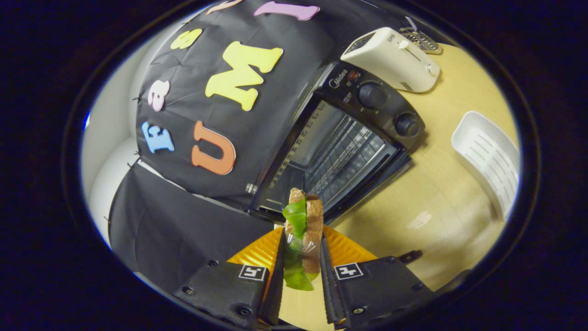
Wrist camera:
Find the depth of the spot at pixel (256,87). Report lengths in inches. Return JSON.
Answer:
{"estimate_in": 20.8}
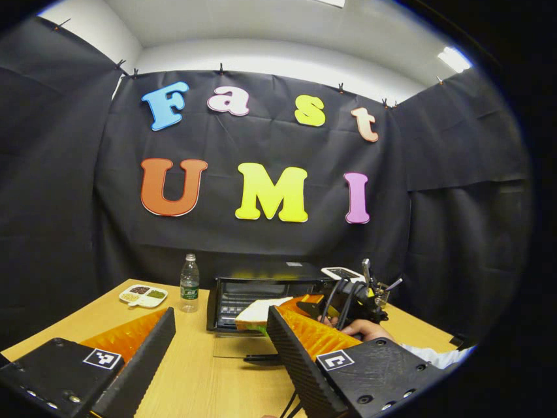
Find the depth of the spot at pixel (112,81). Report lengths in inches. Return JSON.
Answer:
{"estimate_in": 24.5}
